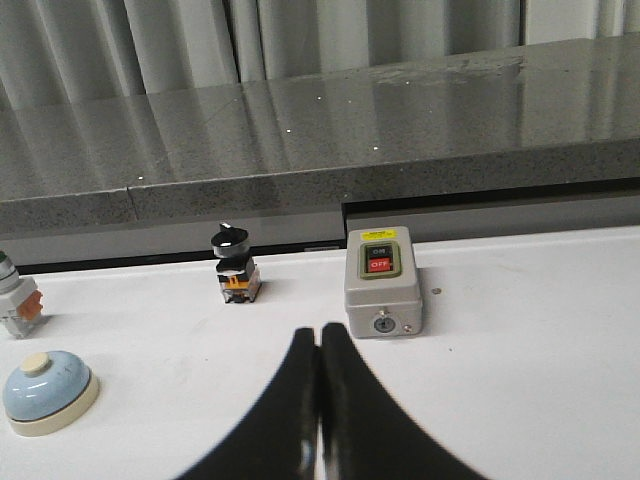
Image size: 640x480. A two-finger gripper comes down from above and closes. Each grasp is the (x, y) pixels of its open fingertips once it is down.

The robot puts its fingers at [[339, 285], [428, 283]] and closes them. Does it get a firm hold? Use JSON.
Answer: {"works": true}

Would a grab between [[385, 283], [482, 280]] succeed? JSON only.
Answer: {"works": false, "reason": "finger_hits_object"}

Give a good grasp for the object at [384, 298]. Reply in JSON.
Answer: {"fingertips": [[337, 286], [429, 281]]}

